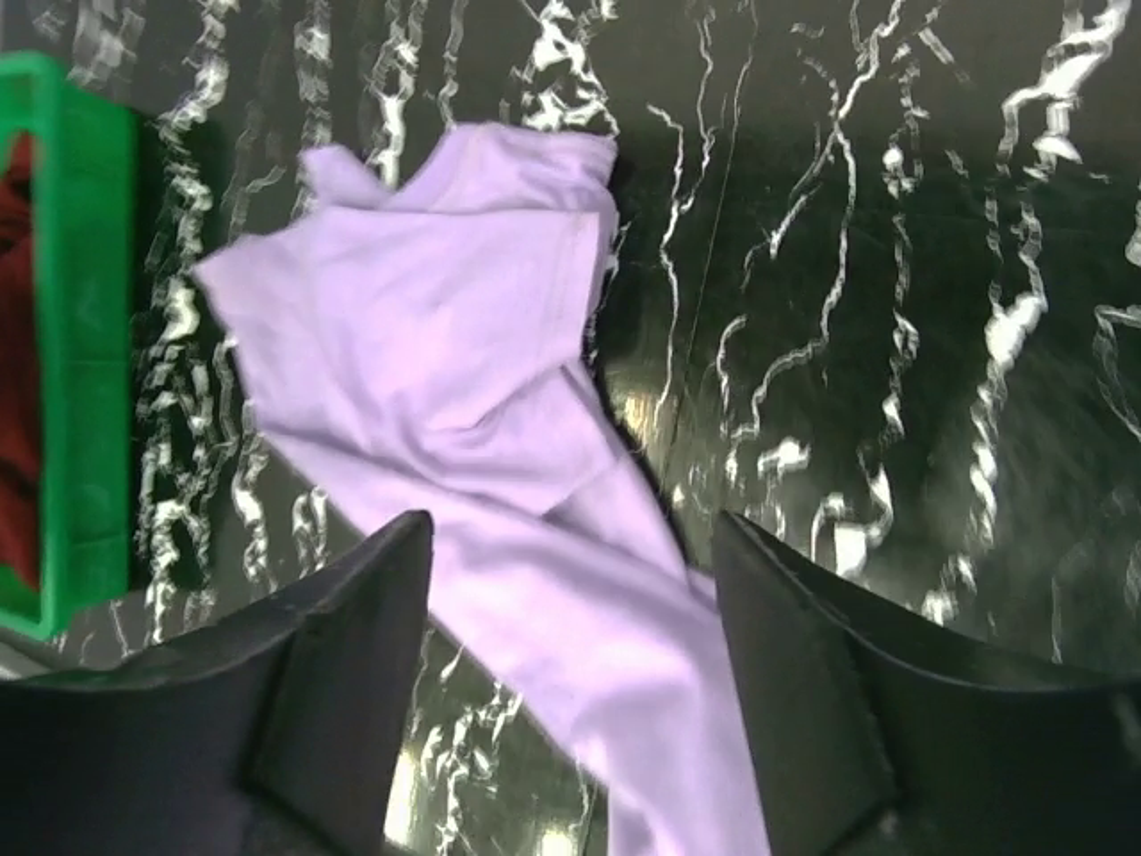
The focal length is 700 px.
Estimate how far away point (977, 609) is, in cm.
28.6
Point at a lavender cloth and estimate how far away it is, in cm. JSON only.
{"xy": [405, 321], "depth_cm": 36.3}
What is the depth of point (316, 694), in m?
0.085
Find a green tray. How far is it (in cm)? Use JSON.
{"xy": [84, 134], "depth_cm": 43.5}
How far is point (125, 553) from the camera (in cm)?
50.4
